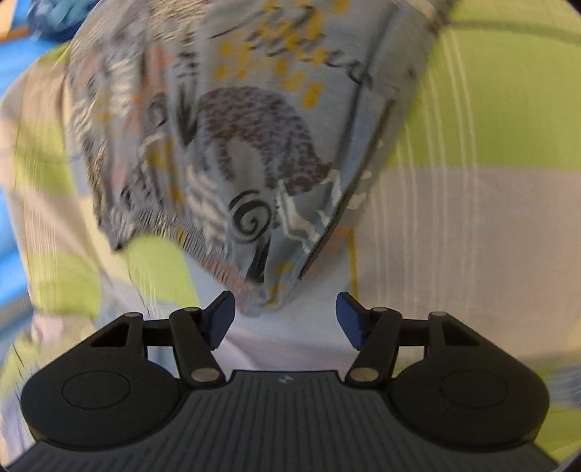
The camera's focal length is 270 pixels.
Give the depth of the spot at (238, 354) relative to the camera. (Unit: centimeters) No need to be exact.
22
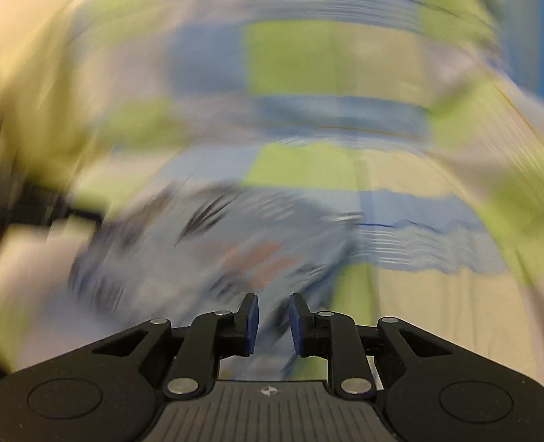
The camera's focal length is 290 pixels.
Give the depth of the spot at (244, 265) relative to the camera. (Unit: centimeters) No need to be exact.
26
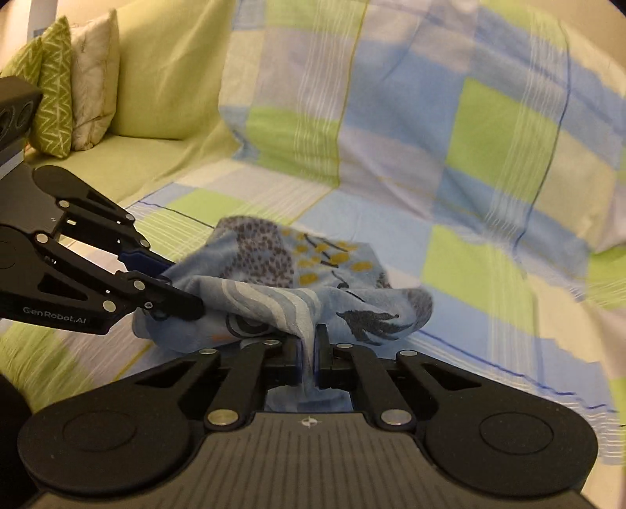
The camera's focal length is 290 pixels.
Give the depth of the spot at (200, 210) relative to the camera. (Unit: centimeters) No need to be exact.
37
